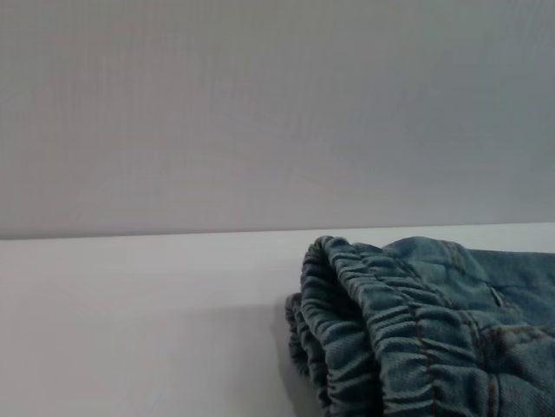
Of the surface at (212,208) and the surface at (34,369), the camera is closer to the surface at (34,369).
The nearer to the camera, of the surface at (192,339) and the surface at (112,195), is the surface at (192,339).
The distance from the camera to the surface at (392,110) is 33.2 cm.
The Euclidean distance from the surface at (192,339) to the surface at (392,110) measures 18.4 cm.
